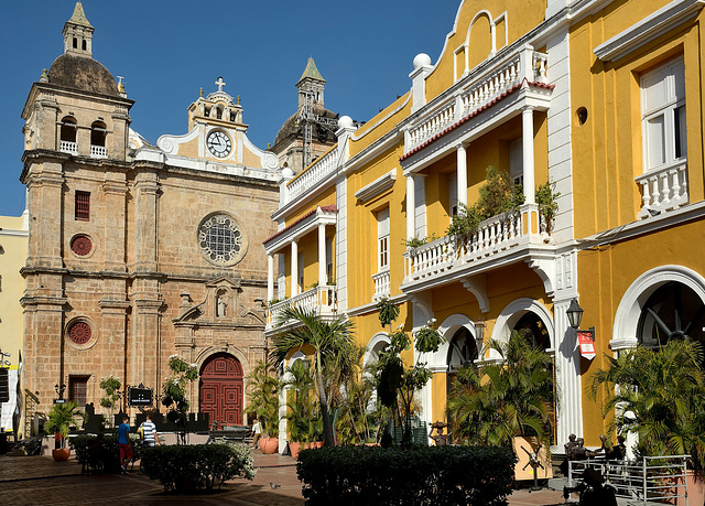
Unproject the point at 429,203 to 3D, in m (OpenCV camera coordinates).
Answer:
(1.71, -1.11, 18.56)

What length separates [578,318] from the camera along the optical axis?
13133 mm

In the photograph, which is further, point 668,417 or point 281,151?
point 281,151

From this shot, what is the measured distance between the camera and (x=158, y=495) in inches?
551

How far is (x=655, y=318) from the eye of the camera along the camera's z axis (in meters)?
12.4

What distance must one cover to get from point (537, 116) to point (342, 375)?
8.31m

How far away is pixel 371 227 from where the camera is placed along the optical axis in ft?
70.2

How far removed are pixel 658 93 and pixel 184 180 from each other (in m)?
30.3

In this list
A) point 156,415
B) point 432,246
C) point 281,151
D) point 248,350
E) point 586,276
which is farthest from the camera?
point 281,151

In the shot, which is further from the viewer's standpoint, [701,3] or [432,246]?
[432,246]

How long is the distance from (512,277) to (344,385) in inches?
263

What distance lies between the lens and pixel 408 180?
18.4 m

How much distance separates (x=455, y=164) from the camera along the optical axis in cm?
1756

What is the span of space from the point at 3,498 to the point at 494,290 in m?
9.55

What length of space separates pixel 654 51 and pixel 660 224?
8.81ft

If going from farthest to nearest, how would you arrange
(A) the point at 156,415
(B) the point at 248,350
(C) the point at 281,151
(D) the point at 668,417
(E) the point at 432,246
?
(C) the point at 281,151 > (B) the point at 248,350 > (A) the point at 156,415 > (E) the point at 432,246 > (D) the point at 668,417

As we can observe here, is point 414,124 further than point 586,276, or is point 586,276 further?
point 414,124

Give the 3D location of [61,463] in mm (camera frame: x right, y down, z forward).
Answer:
(-8611, 6218, 24594)

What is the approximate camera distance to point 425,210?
61.3ft

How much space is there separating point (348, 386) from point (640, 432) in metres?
10.5

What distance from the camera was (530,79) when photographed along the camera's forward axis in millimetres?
14375

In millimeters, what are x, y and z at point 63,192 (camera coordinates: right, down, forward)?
(-13086, -2742, 37656)

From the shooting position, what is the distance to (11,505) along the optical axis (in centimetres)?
1335
